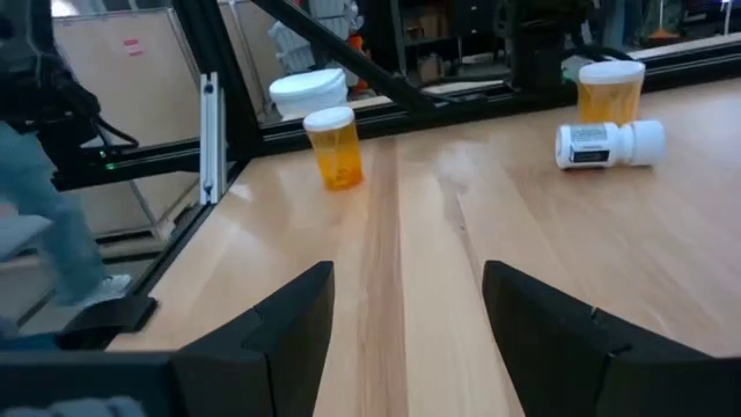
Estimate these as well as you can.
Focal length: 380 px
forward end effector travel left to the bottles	9.3 inches.
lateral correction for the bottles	1.8 inches left.
